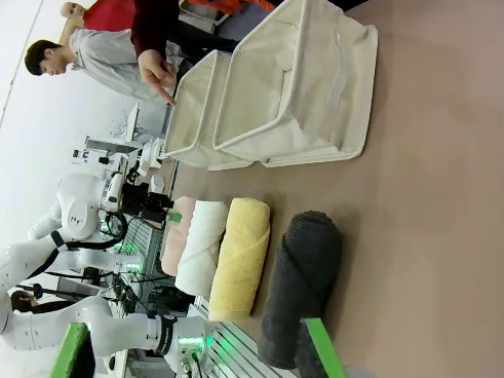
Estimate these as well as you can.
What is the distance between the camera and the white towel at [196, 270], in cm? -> I'd say 80.6cm.
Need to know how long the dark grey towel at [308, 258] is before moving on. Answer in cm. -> Roughly 21.5cm at its longest.
